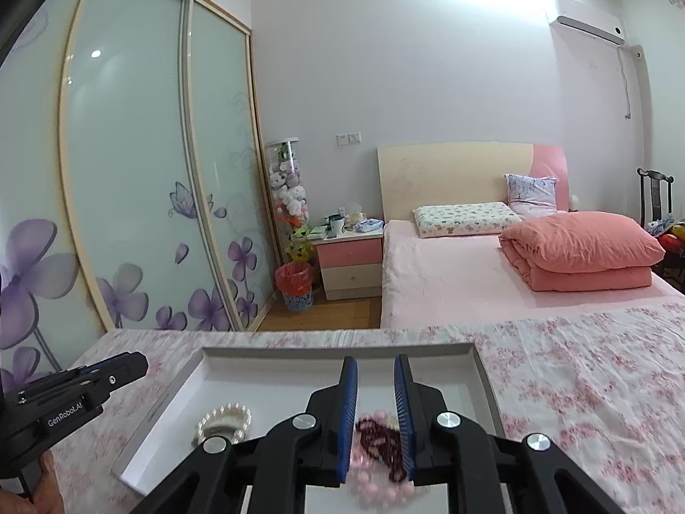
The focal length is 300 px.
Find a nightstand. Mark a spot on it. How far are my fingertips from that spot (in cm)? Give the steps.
Where the fingertips would meet: at (378, 371), depth ~ 12.9 cm
Nightstand: at (351, 257), depth ~ 195.0 cm
Ahead = object depth - fingertip depth = 195.0 - 12.9 = 182.1 cm
Right of the fingertips ~ -16.6 cm
Down from the fingertips ~ -25.6 cm
Straight-line distance = sqrt(ahead**2 + right**2 + down**2) = sqrt(182.1**2 + (-16.6)**2 + (-25.6)**2) = 184.6 cm
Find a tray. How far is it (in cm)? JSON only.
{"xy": [274, 382], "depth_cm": 30.7}
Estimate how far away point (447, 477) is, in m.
0.065
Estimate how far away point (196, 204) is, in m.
1.292
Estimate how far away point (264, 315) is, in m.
1.968
